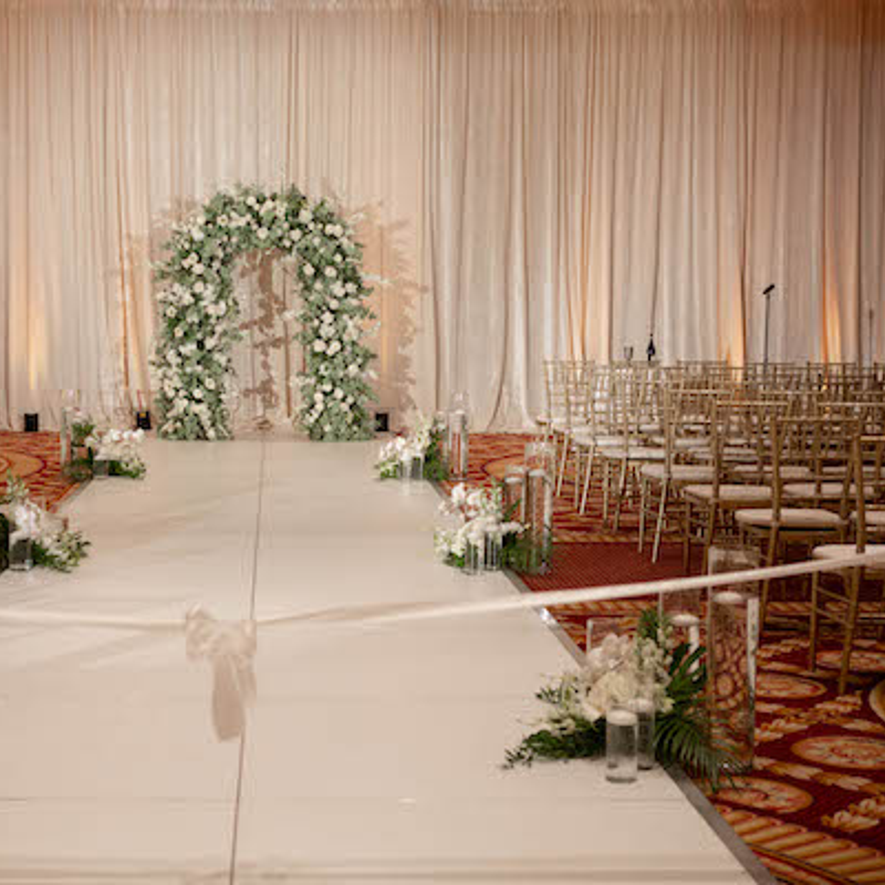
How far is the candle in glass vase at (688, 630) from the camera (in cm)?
425.8
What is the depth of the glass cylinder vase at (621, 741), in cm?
392.0
